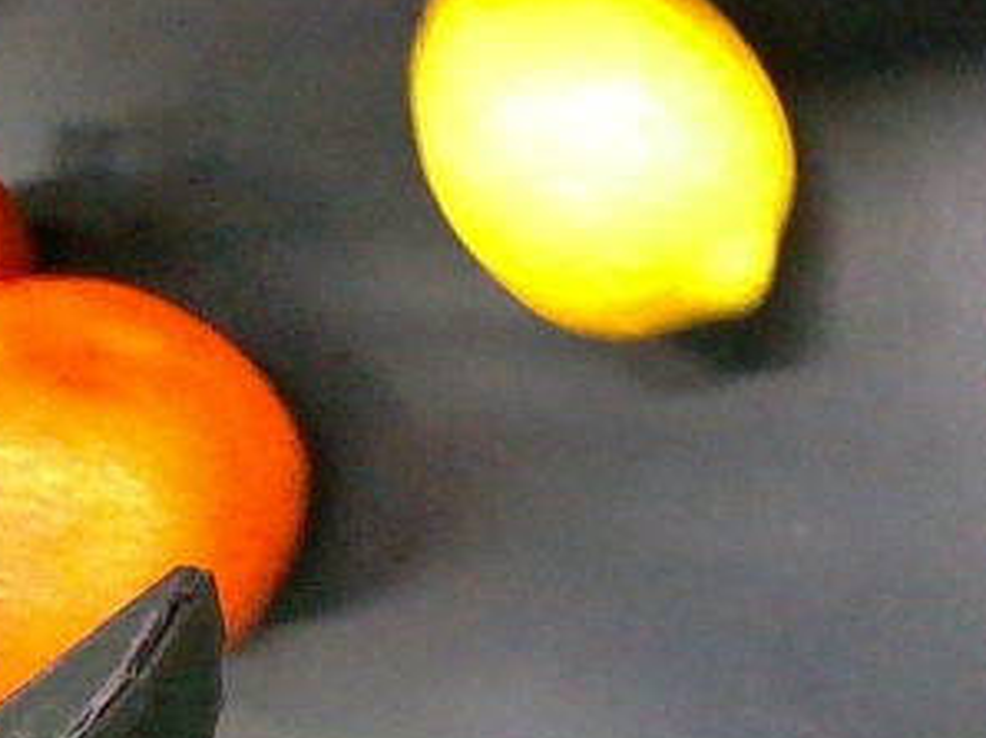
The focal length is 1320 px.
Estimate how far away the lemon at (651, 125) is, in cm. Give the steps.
Real size ≈ 6.6 cm
Opposite edges: (423, 159), (783, 107)
Size in pixels = sqrt((783 - 423)^2 + (159 - 107)^2) = 364 px
Depth = focal length * real size / size in pixels = 1320 * 6.6 / 364 = 23.9 cm
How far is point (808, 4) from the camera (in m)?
0.271
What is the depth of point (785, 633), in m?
0.253
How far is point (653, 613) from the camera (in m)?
0.264
